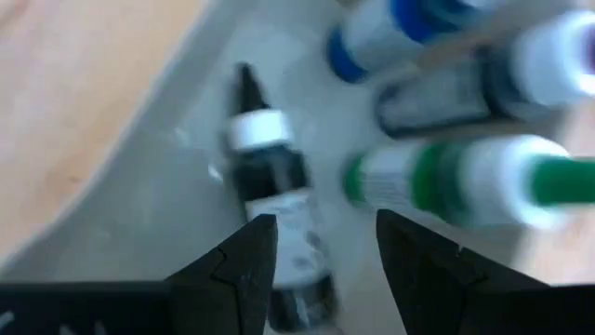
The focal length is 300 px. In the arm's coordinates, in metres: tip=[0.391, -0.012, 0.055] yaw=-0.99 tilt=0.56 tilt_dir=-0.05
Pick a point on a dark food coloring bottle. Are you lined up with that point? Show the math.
Dark food coloring bottle: pixel (270, 171)
Spot straight below the gripper: (305, 216)
Error right in the image ≈ -0.015 m
Error up in the image ≈ 0.018 m
Image right, in the arm's axes = (cos(yaw), sin(yaw)) = (cos(-0.99), sin(-0.99)) = (0.549, -0.836)
Image up, in the arm's axes = (-sin(yaw), cos(yaw)) = (0.836, 0.549)
Move = error right * image right + error up * image up = -0.015 * (0.549, -0.836) + 0.018 * (0.836, 0.549) = (0.007, 0.022) m
Target = tip + move = (0.391, -0.012) + (0.007, 0.022) = (0.398, 0.010) m
Distance to move = sqrt(0.007^2 + 0.022^2) = 0.023 m
Lined up (within 0.02 m)? 0.023 >= 0.02, so no
